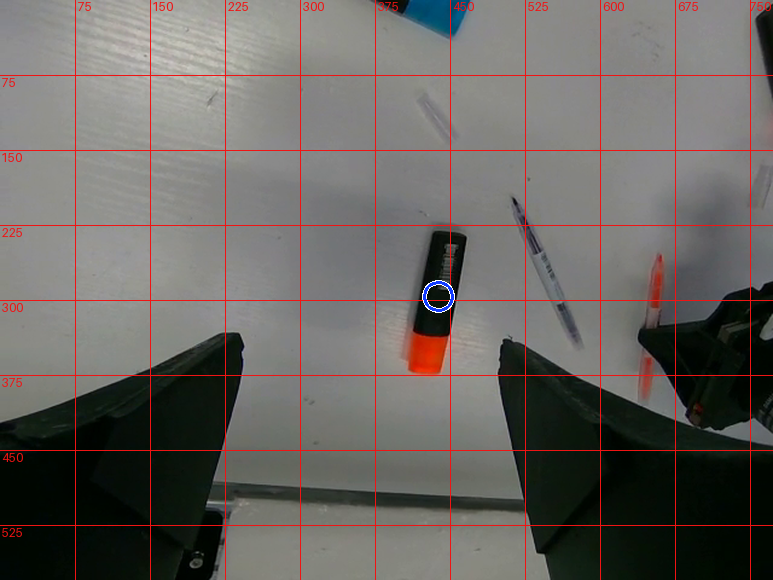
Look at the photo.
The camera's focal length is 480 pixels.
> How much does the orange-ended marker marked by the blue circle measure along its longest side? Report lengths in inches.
4.2 inches
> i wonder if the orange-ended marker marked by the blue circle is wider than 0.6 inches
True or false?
true
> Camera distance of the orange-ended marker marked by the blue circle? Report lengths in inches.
12.9 inches
